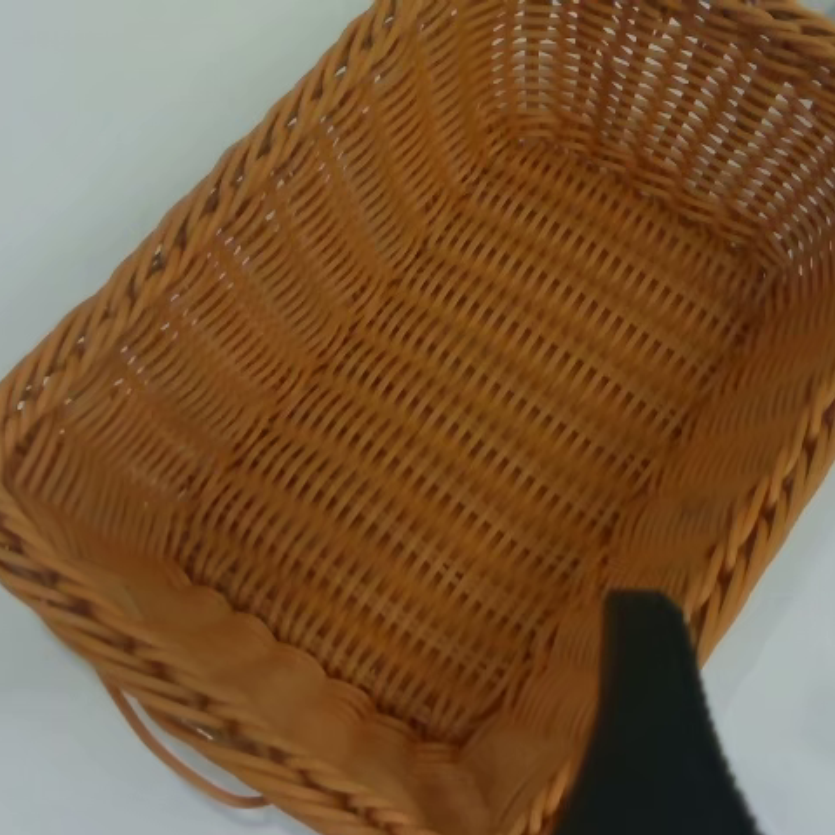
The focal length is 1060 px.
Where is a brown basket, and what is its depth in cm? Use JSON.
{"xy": [475, 403], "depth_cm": 43.8}
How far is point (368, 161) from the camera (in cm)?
43.5
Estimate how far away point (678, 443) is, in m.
0.429
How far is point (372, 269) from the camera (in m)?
0.460
